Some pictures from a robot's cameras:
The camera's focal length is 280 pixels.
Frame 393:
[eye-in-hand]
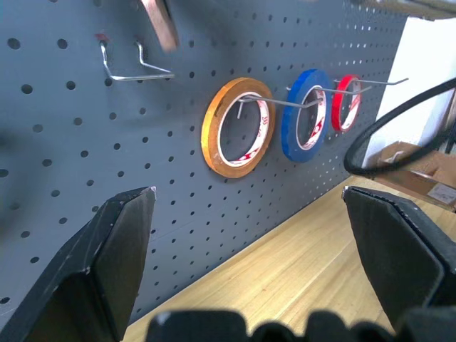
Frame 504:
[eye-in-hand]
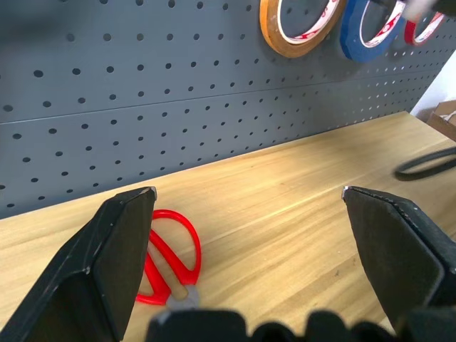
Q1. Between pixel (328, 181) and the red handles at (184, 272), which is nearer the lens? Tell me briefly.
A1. The red handles at (184, 272), it seems.

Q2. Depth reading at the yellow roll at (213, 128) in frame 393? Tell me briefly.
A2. The depth is 28.4 centimeters.

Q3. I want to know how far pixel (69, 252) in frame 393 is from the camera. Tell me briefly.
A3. It's roughly 6.5 centimeters from the lens.

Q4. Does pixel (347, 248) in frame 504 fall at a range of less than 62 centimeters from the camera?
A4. yes

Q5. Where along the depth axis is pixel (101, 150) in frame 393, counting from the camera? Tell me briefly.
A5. Looks like 22.9 centimeters.

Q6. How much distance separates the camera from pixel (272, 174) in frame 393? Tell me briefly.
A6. Roughly 42.4 centimeters from the viewpoint.

